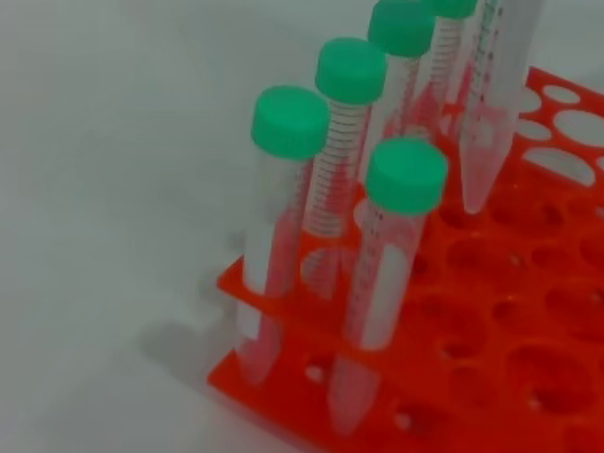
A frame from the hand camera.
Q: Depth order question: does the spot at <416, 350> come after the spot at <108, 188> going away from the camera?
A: No
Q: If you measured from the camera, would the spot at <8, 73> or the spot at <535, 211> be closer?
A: The spot at <535, 211>
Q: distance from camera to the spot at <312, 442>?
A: Approx. 31.8 centimeters
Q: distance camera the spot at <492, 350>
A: Approx. 29.7 centimeters
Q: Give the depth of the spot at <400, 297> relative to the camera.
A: Approx. 28.4 centimeters
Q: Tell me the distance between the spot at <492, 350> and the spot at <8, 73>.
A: Approx. 28.3 centimeters
